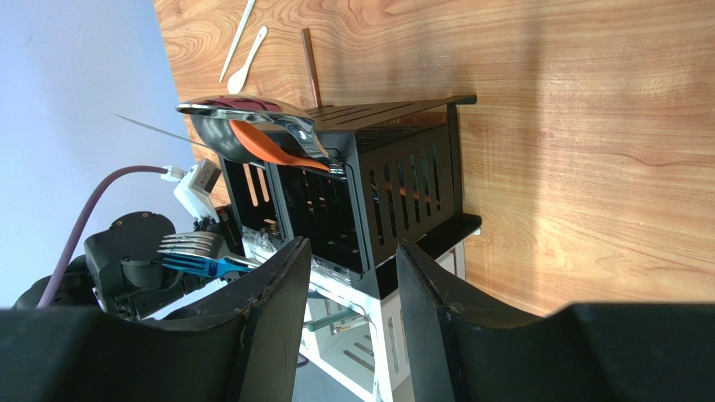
between the surface at (623, 83) and the surface at (342, 248) which is further from camera
Format: JSON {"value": "surface at (342, 248)"}
From where this photo was taken, how far away is the surface at (187, 320)? [cm] Format: JSON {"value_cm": 6.2}
From the camera's point of view, which is nearer: the surface at (604, 263) or the surface at (448, 301)? Format: JSON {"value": "surface at (448, 301)"}
I want to know how far the surface at (224, 41) is from the camera. [cm] Format: JSON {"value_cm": 51.6}
Using depth, how far is the surface at (224, 41) from the surface at (187, 320)? [cm] Format: JSON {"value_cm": 54.1}
